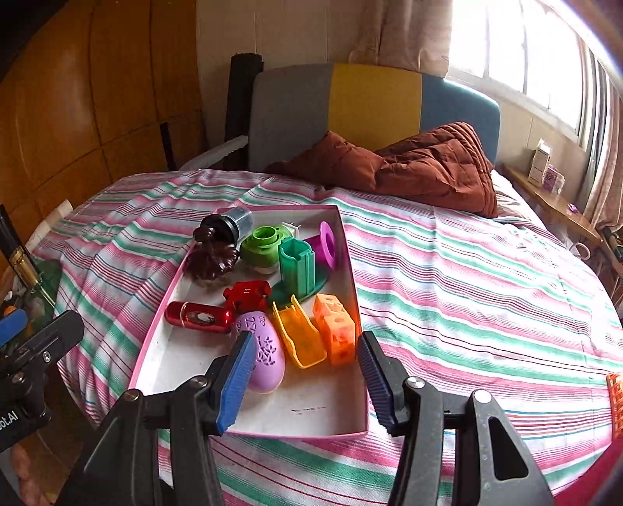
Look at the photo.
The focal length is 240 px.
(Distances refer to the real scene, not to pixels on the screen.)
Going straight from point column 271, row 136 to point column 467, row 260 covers 968 millimeters.
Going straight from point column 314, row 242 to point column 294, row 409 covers 169 millimeters.
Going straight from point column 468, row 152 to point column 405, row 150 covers 186 millimeters.
